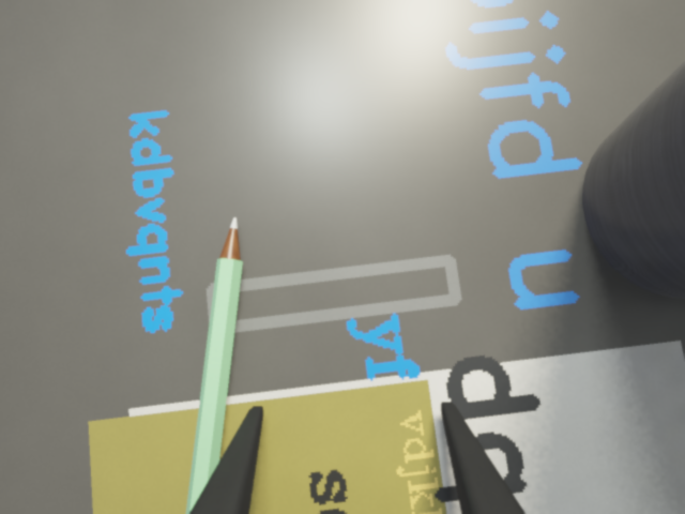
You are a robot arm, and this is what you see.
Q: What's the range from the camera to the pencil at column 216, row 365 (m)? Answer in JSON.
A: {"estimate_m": 0.134}
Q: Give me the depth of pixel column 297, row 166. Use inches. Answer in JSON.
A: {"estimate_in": 5.9}
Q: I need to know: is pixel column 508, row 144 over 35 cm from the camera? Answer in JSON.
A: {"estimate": false}
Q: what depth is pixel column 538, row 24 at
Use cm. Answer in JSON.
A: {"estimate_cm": 15.5}
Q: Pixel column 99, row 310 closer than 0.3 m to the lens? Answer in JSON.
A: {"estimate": true}
